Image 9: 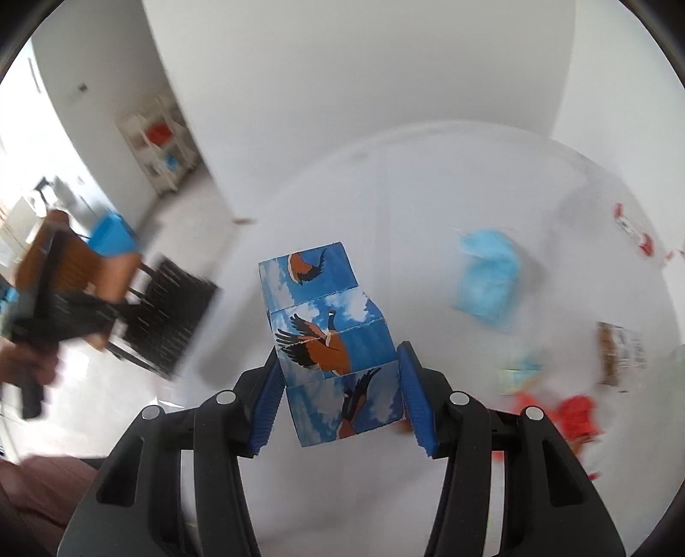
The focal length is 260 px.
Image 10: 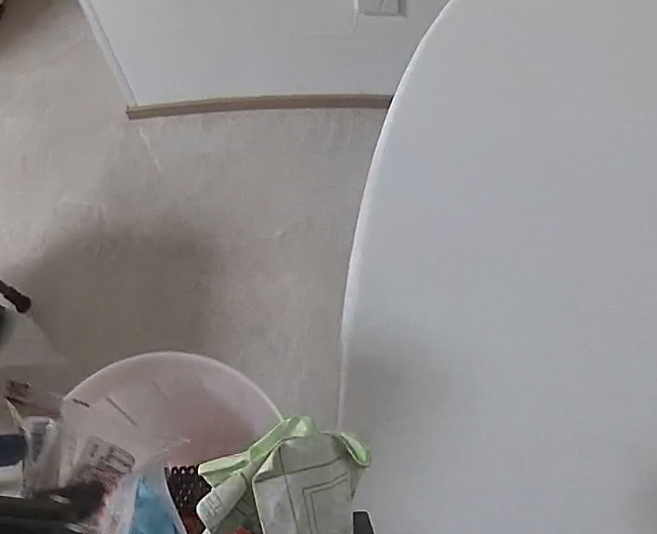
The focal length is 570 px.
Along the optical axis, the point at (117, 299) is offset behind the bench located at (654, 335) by 916 mm.
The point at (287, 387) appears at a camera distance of 1020 mm.
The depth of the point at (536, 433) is 212 mm.
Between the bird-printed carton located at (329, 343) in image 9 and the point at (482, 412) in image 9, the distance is 66 mm.
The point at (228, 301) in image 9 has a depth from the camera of 336 mm.
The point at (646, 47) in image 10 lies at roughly 339 mm from the camera.
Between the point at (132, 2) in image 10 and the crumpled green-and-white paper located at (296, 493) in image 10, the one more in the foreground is the crumpled green-and-white paper located at (296, 493) in image 10.
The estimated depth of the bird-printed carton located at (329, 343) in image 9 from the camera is 108 mm.
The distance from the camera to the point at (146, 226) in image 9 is 1714 mm.
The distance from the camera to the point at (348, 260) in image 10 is 1155 mm.
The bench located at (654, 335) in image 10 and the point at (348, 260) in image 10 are 931 mm apart.
